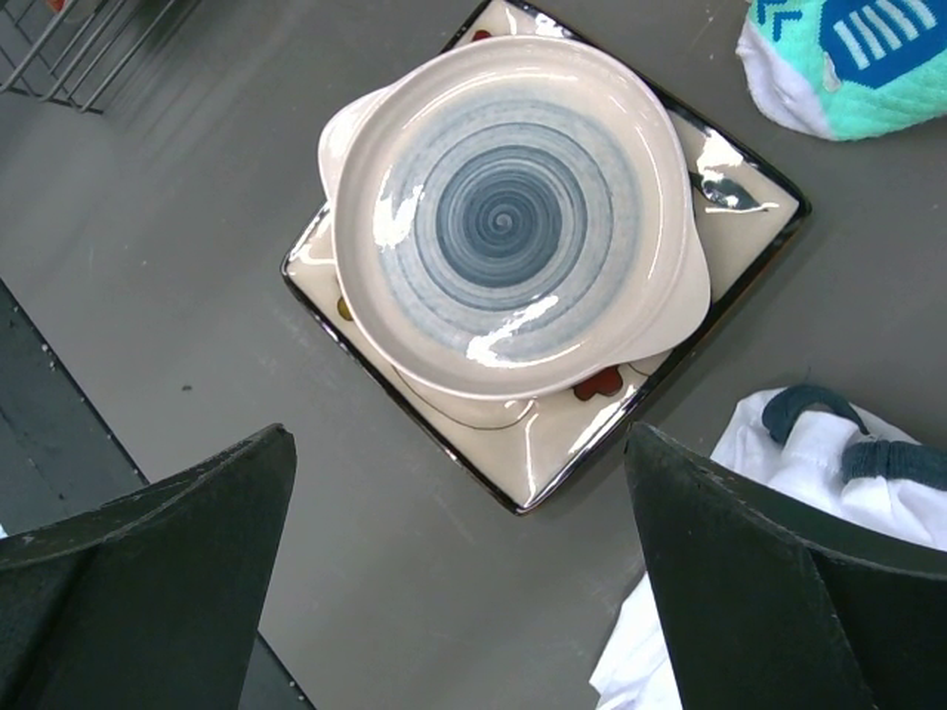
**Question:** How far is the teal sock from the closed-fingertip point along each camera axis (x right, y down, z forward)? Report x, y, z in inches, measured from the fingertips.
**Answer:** [6.5, -5.8, 4.1]

